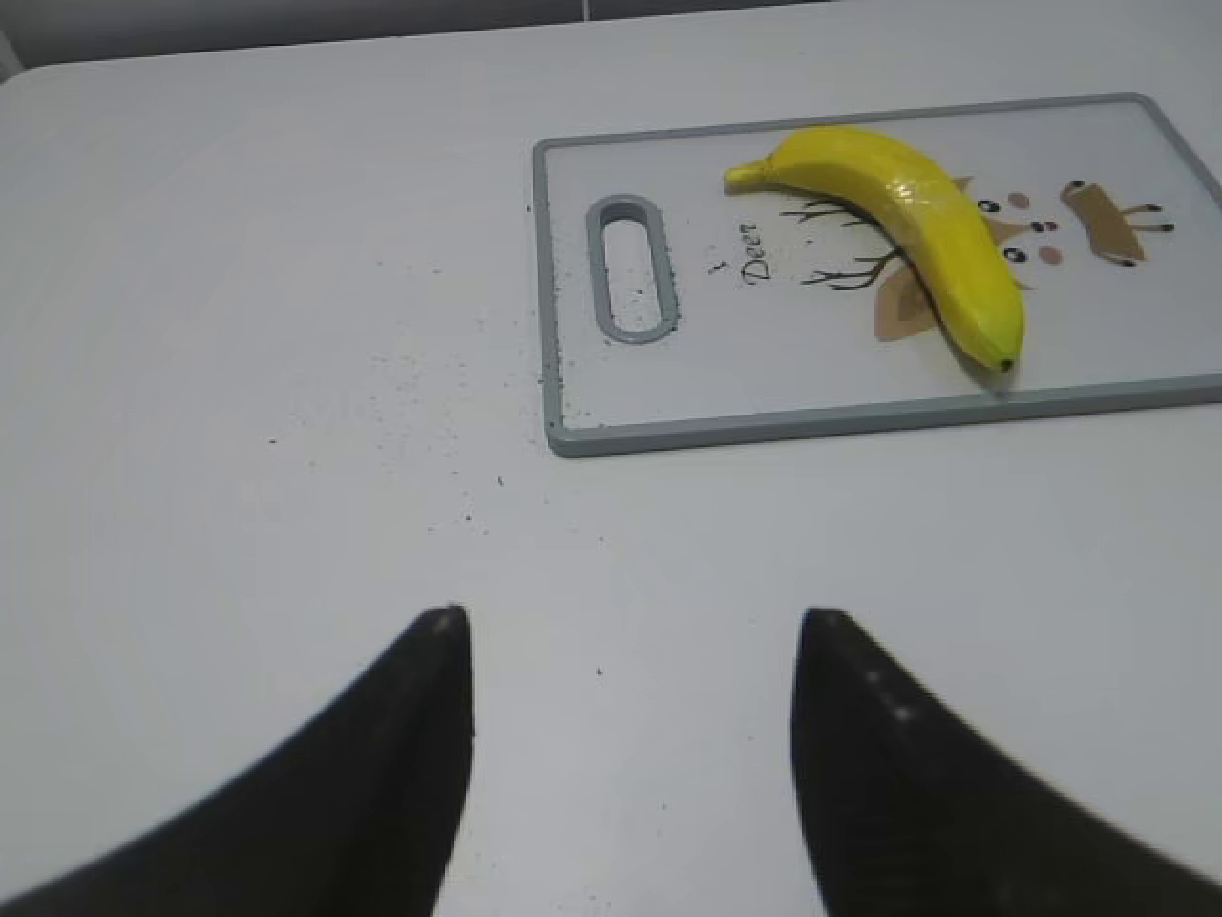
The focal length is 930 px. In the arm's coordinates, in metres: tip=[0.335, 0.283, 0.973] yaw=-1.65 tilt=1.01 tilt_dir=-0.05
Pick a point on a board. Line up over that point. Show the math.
Board: at (575, 409)
Where the gripper would land: below the image
Gap right in the image ≈ -0.032 m
Gap up in the image ≈ 0.210 m
Image right, in the arm's axes = (cos(yaw), sin(yaw)) = (cos(-1.65), sin(-1.65)) = (-0.079, -0.997)
Image up, in the arm's axes = (-sin(yaw), cos(yaw)) = (0.997, -0.079)
Move = gap right × image right + gap up × image up = -0.032 × (-0.079, -0.997) + 0.210 × (0.997, -0.079) = (0.212, 0.015) m
Goal = tip + move = (0.335, 0.283) + (0.212, 0.015) = (0.547, 0.298) m
Distance to move = √(0.212² + 0.015²) = 0.213 m
Lined up before moving (within 0.02 m)? 0.213 ≥ 0.02, so no
